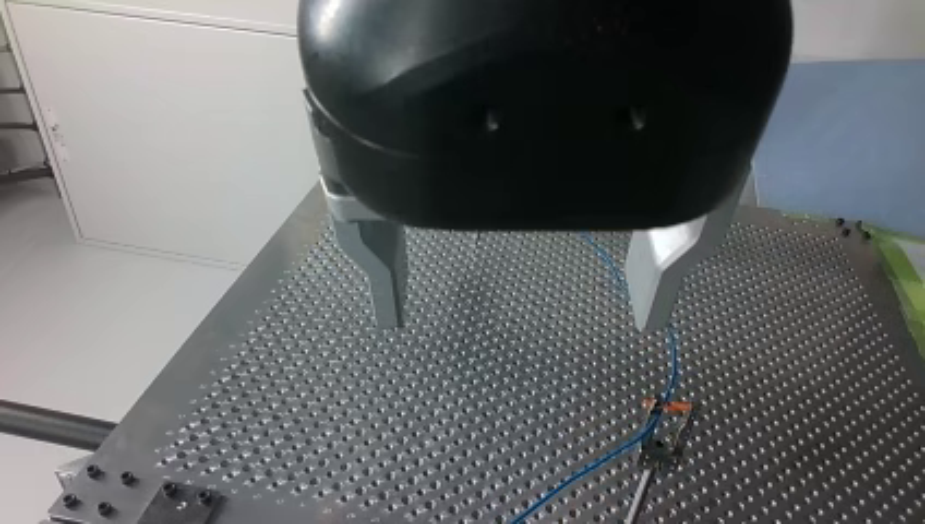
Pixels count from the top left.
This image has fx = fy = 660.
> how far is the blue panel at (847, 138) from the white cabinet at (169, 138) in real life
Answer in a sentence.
That's roughly 60.6 inches.
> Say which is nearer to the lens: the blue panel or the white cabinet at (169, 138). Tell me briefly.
The blue panel, I think.
